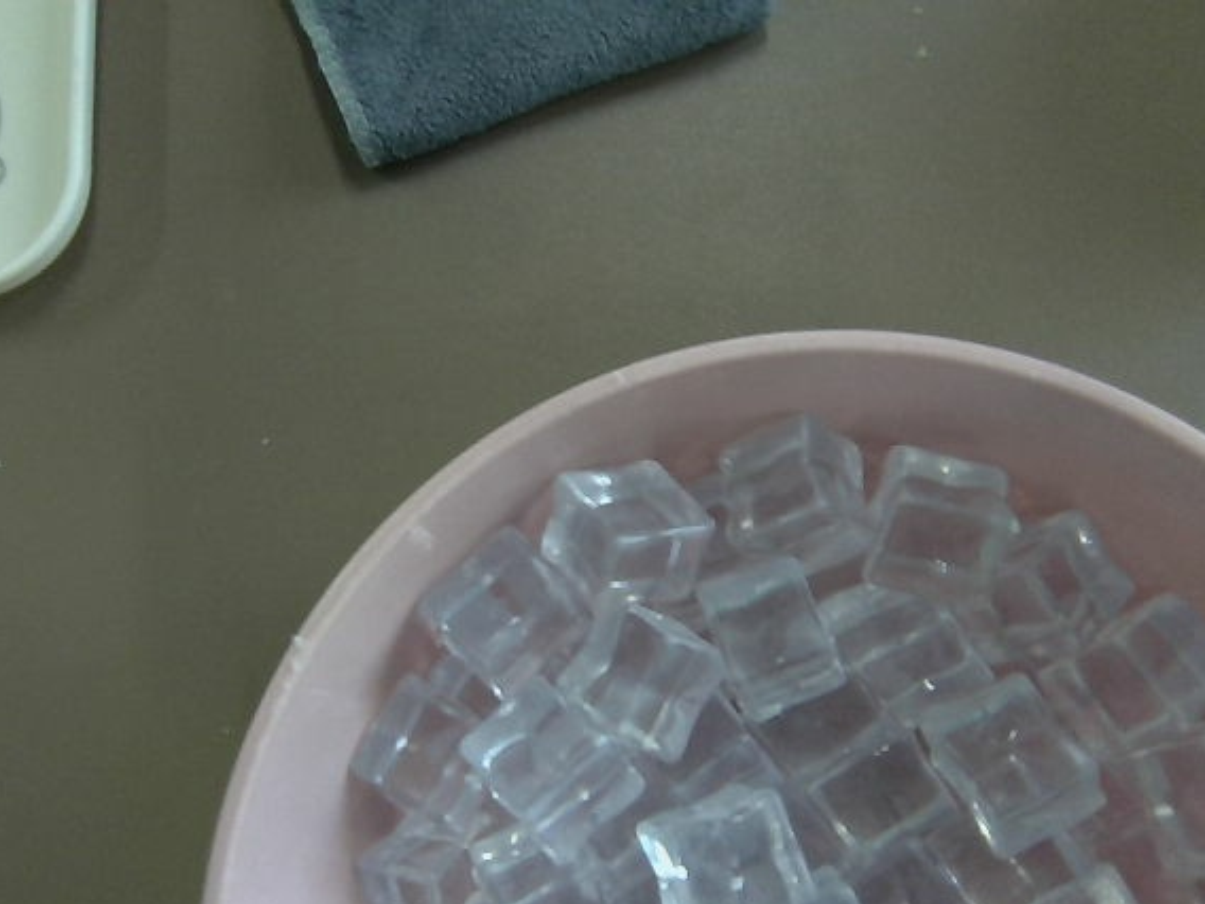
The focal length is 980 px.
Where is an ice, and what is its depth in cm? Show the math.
Pixel: (624, 531)
Opposite edges: (546, 526), (712, 532)
Apparent span = √((712 - 546)² + (532 - 526)²) = 166 px
Actual span ≈ 3.1 cm
Distance from the camera = focal length × actual span / apparent span = 980 × 3.1 / 166 = 18.3 cm
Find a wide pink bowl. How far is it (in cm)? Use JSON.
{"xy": [1080, 444], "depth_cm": 16.5}
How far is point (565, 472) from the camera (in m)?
0.177
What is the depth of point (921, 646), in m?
0.188
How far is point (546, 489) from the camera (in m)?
0.179
